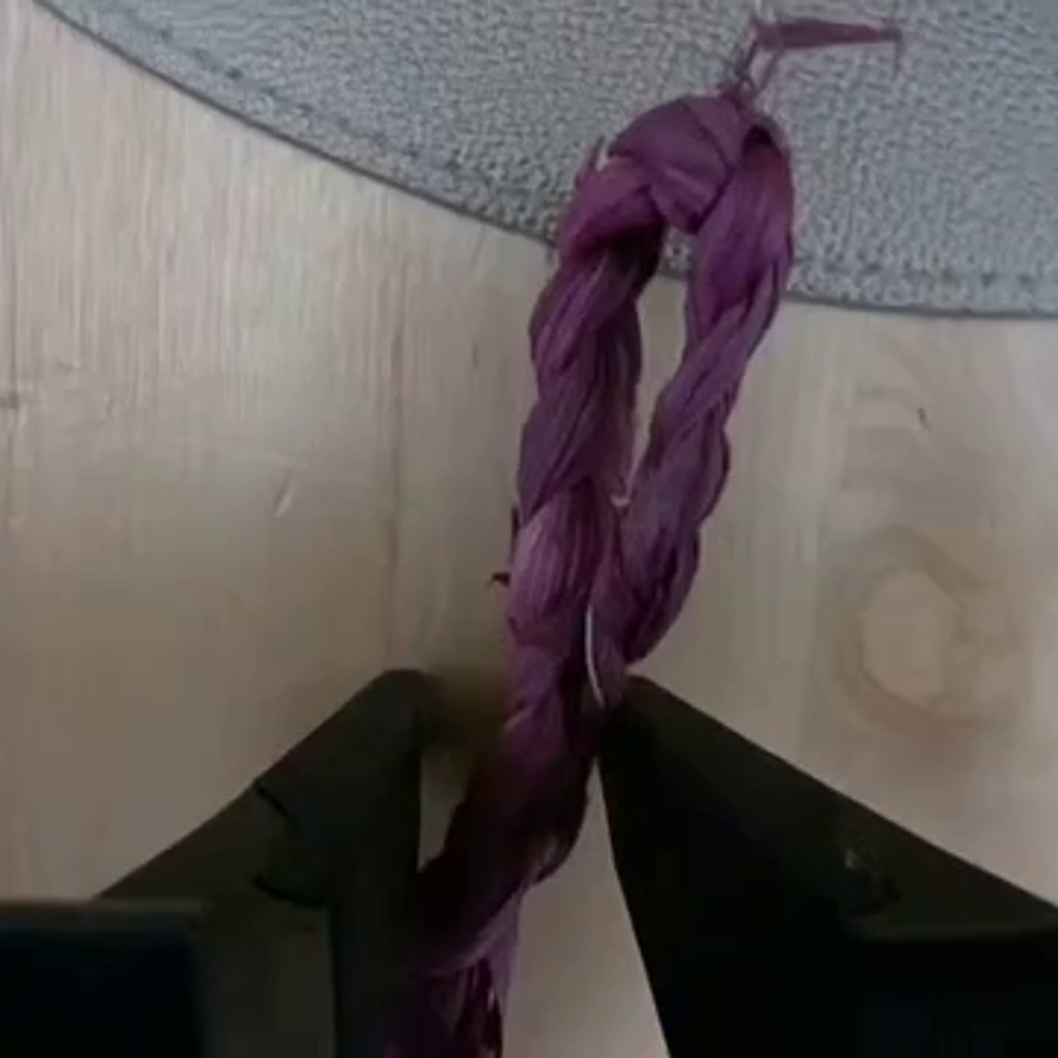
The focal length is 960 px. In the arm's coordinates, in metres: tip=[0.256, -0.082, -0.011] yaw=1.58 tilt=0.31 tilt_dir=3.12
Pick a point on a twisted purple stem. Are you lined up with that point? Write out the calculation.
Twisted purple stem: at (601, 530)
Going straight down, the gripper lands at: (505, 704)
Error right in the picture: about 0.008 m
Error up in the picture: about 0.020 m
Picture right, in the arm's axes = (cos(yaw), sin(yaw)) = (cos(1.58), sin(1.58)) = (-0.009, 1.000)
Picture up, in the arm's axes = (-sin(yaw), cos(yaw)) = (-1.000, -0.009)
Move = error right * picture right + error up * picture up = 0.008 * (-0.009, 1.000) + 0.020 * (-1.000, -0.009) = (-0.020, 0.008) m
Goal = tip + move = (0.256, -0.082) + (-0.020, 0.008) = (0.236, -0.074) m
Distance to move = sqrt((-0.020)^2 + 0.008^2) = 0.022 m
Lined up (within 0.02 m)? 0.022 >= 0.02, so no
